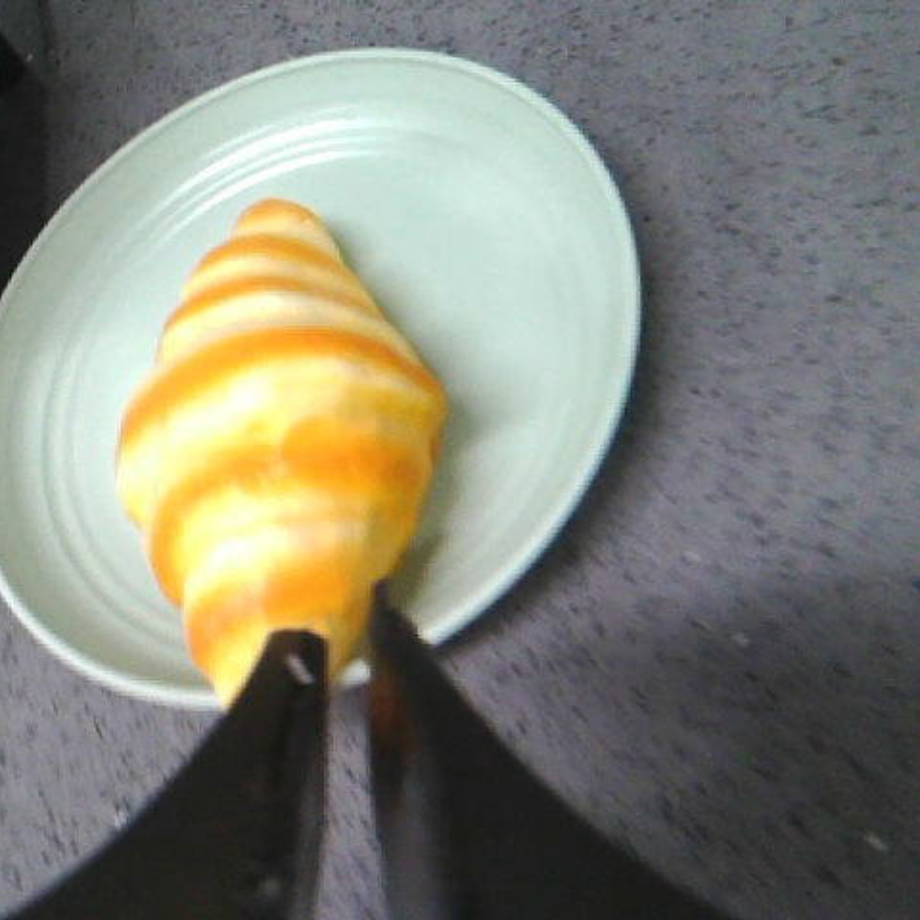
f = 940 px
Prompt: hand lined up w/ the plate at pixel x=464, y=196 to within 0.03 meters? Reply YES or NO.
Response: NO

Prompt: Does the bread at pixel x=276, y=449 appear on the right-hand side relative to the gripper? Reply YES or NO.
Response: NO

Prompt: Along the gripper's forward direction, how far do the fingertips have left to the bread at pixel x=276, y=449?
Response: 8.7 centimeters

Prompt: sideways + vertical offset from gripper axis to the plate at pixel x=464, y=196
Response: 3.7 centimeters to the right, 4.0 centimeters up

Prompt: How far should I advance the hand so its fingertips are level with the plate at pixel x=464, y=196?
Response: 18.4 centimeters

